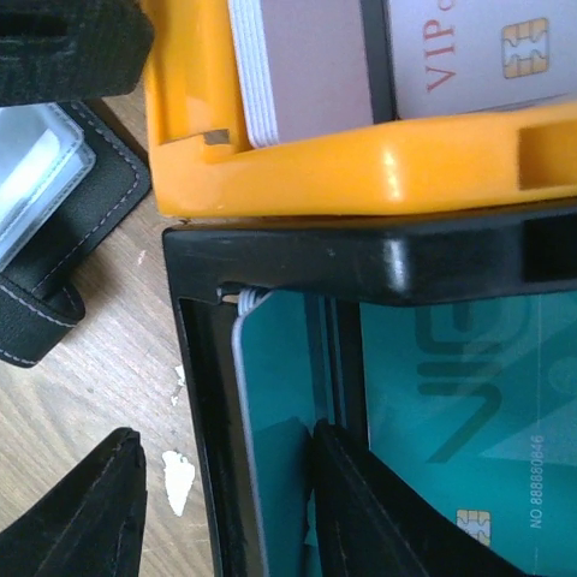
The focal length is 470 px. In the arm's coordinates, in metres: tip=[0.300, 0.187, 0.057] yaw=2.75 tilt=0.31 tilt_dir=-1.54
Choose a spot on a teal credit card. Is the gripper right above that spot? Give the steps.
Teal credit card: at (487, 391)
Going straight down, the gripper lands at: (232, 437)
Gap right in the image ≈ 0.062 m
Gap up in the image ≈ 0.002 m
Image right, in the arm's axes = (cos(yaw), sin(yaw)) = (cos(2.75), sin(2.75)) = (-0.924, 0.382)
Image up, in the arm's axes = (-sin(yaw), cos(yaw)) = (-0.382, -0.924)
Move = gap right × image right + gap up × image up = 0.062 × (-0.924, 0.382) + 0.002 × (-0.382, -0.924) = (-0.058, 0.022) m
Goal = tip + move = (0.300, 0.187) + (-0.058, 0.022) = (0.242, 0.209) m
Length of the move = √((-0.058)² + 0.022²) = 0.062 m
Lined up (within 0.02 m)? 0.062 ≥ 0.02, so no
